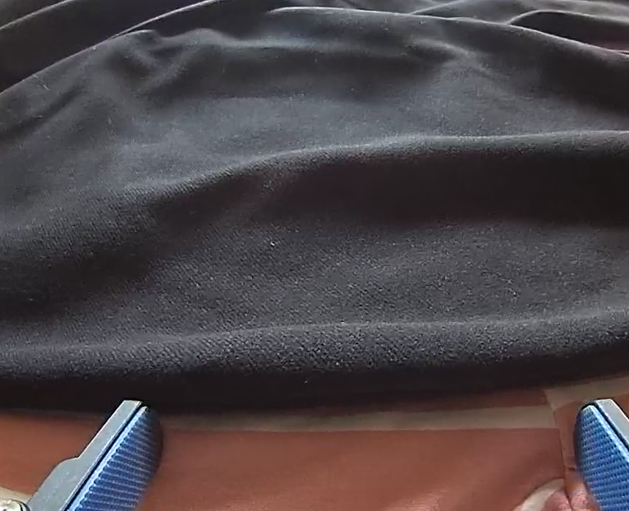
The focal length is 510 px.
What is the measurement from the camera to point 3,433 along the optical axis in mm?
117

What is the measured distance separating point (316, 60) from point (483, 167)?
98mm

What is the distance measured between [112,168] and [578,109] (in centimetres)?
19.4

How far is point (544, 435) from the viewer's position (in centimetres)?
10.4

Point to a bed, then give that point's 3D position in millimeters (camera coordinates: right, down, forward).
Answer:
(283,490), at (-8, 51, 102)

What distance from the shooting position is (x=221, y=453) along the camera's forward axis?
108 mm

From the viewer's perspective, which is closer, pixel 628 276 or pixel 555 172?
pixel 628 276

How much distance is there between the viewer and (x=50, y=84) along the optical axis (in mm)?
216

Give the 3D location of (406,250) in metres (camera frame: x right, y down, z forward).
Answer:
(0.027, -0.001, 0.145)

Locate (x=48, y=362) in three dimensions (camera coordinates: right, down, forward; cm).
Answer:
(-6.9, 2.7, 11.5)

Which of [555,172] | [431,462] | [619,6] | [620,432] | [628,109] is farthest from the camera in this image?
[619,6]

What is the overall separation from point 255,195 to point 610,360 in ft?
0.371

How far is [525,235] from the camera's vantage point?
0.147 m

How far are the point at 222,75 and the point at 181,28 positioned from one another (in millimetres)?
48

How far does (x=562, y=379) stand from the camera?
0.107m

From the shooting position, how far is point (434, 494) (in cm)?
9.9

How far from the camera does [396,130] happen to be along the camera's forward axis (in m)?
0.183

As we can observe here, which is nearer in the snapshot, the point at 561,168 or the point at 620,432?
the point at 620,432
